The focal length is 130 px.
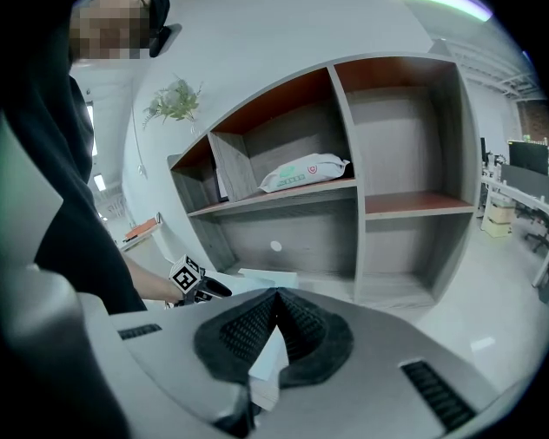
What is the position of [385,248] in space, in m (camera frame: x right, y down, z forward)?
(0.332, 0.087, 0.320)

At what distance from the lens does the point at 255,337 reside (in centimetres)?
6.8

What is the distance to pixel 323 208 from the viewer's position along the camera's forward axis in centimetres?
37.6

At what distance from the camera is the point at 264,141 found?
1.213 ft

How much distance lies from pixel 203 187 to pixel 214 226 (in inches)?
7.77

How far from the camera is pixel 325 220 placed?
0.389 m

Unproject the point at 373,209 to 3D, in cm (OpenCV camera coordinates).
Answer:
(18.9, -2.0, 21.7)

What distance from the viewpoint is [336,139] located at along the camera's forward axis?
0.283 meters

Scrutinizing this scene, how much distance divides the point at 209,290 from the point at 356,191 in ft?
1.501

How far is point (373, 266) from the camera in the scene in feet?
1.174

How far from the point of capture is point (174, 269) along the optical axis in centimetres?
30.3

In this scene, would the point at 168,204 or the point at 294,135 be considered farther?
the point at 168,204

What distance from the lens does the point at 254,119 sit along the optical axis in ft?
0.996

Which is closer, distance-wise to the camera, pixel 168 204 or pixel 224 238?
pixel 224 238

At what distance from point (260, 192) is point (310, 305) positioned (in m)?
0.362

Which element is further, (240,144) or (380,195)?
(240,144)

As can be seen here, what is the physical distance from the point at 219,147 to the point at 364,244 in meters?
0.420
